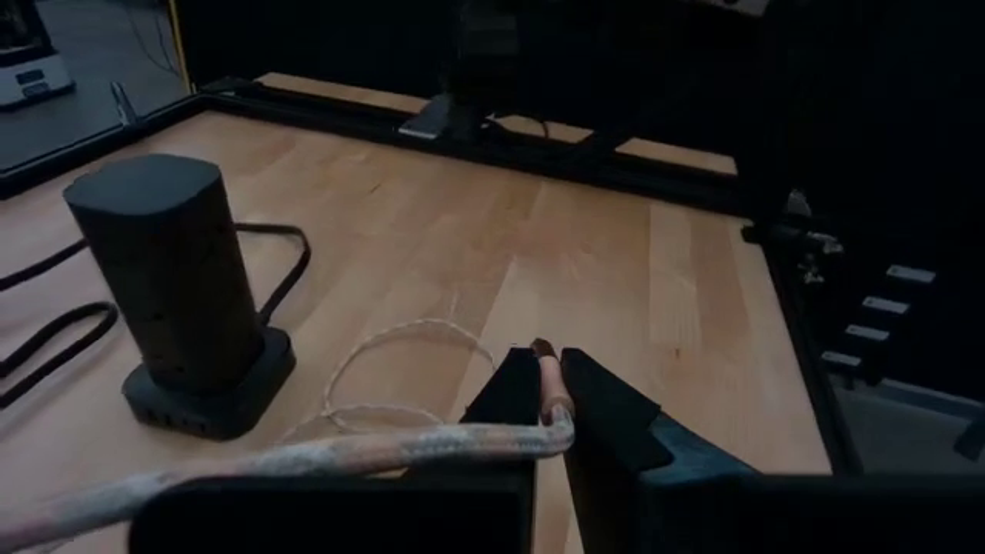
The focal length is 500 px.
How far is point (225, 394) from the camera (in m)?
0.298
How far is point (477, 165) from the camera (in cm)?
63.2
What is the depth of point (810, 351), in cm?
40.8
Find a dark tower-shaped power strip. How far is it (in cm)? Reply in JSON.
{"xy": [176, 293], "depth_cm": 24.9}
